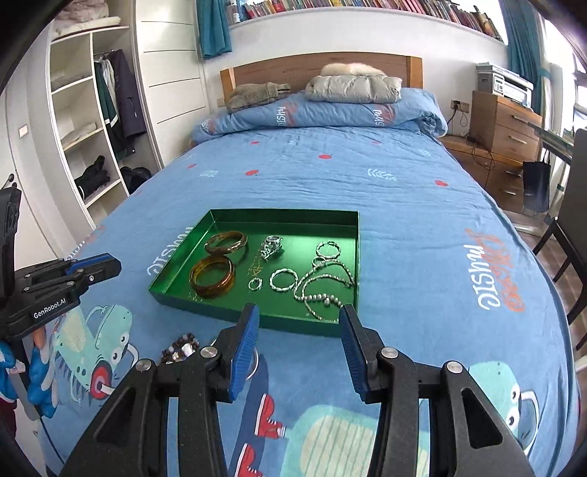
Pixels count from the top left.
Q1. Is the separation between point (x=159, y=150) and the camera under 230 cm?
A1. Yes

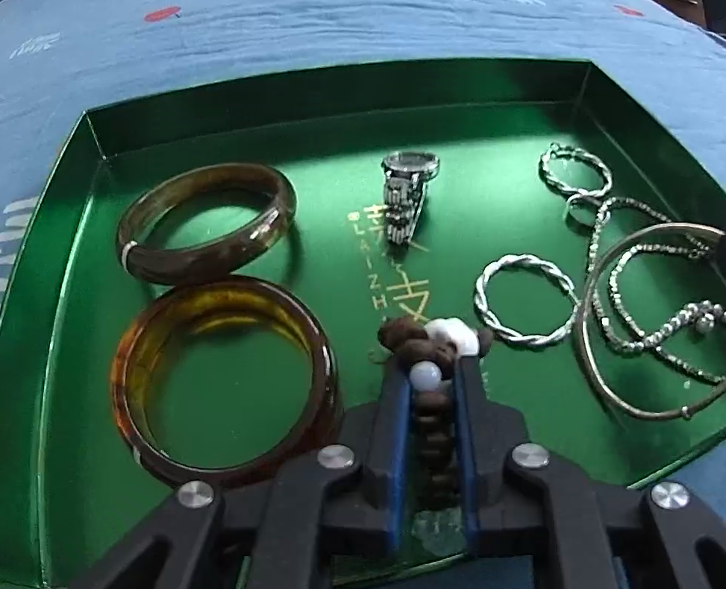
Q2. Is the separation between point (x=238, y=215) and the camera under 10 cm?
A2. No

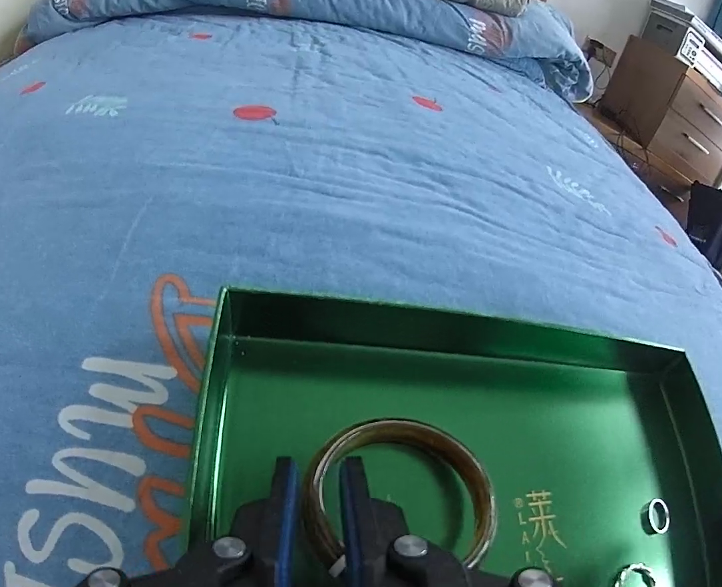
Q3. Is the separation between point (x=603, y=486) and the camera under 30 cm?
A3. Yes

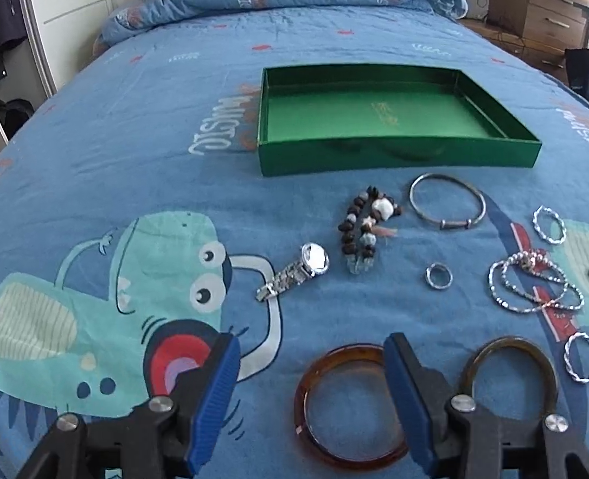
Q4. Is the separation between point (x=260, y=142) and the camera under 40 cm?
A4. Yes

